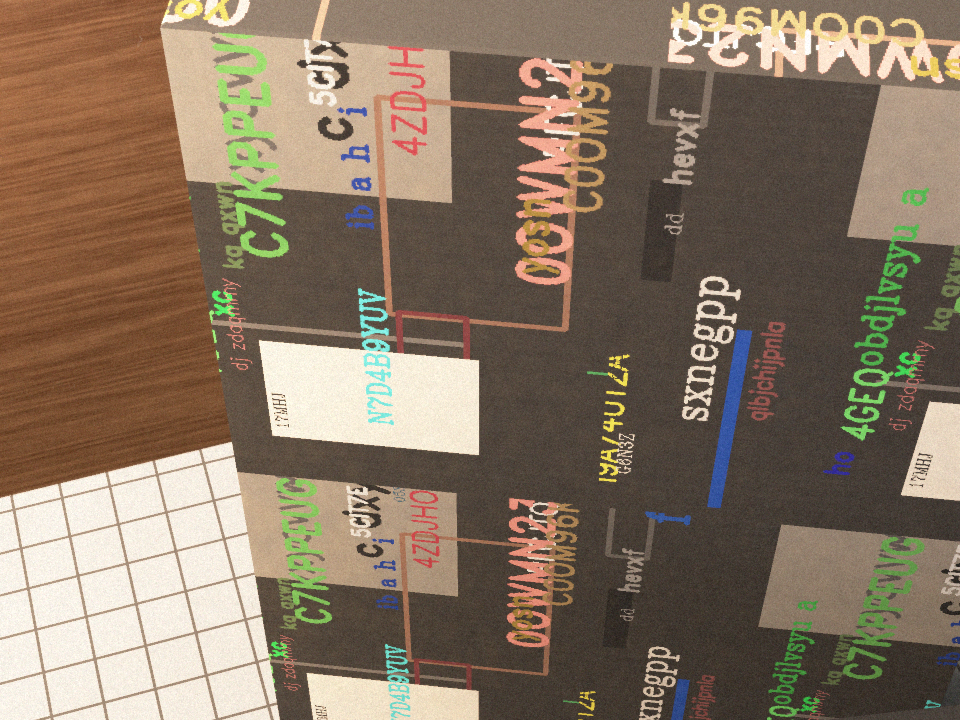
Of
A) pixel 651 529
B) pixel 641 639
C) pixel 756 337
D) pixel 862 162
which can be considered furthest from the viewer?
pixel 641 639

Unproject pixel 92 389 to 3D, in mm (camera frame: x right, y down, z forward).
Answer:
(-179, 14, 849)

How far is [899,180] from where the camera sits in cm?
37.7

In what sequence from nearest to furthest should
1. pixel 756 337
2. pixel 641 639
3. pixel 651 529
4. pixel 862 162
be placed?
pixel 862 162 → pixel 756 337 → pixel 651 529 → pixel 641 639

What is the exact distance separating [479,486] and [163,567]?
0.21 meters

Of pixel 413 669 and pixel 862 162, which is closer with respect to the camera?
pixel 862 162

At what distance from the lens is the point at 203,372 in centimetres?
86.4

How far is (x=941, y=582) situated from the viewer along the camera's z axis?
1.599 feet

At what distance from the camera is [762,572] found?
49.4 centimetres

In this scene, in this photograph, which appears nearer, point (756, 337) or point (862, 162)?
point (862, 162)

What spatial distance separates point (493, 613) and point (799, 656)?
8.8cm

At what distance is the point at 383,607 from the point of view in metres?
0.53

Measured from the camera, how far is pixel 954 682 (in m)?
0.62

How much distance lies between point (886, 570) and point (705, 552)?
48 mm

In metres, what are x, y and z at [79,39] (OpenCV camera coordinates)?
(-0.152, -0.122, 0.697)

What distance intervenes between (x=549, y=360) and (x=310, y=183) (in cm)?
7.5

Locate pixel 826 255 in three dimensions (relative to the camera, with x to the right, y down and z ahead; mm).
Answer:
(75, -23, 397)

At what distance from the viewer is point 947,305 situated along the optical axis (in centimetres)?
40.4

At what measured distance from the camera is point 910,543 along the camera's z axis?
18.71 inches

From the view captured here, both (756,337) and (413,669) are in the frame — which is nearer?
(756,337)

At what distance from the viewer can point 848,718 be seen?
1.400 ft

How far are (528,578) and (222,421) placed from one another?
41.1 cm

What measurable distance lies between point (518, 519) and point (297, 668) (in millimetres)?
114
